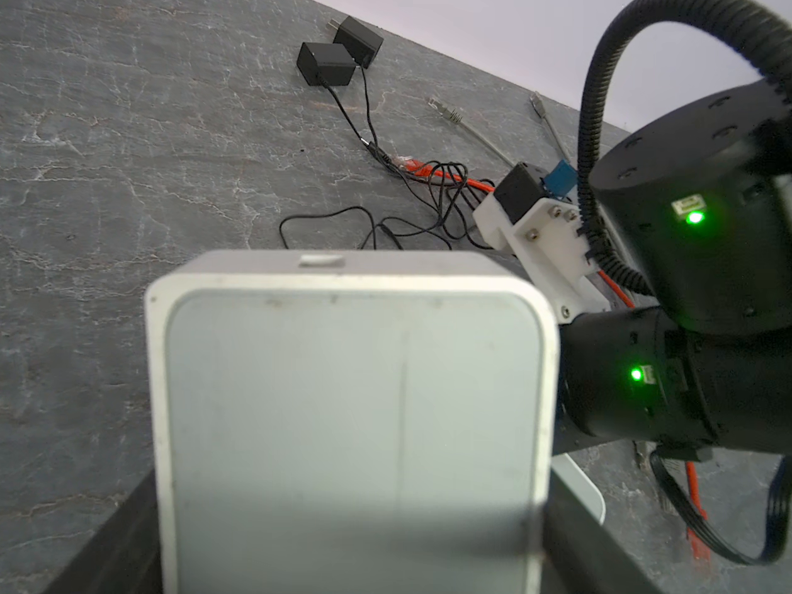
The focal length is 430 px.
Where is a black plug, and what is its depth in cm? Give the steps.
Location: (355, 34)
Endpoints: (337, 26), (375, 55)
Apparent size = sqrt((375 - 337)^2 + (55 - 26)^2) = 48 px
Actual size ≈ 5.3 cm
Depth = focal length * actual size / apparent size = 430 * 5.3 / 48 = 47.5 cm
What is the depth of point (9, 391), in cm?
20.6
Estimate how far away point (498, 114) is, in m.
0.565
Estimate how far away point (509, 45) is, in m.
0.618
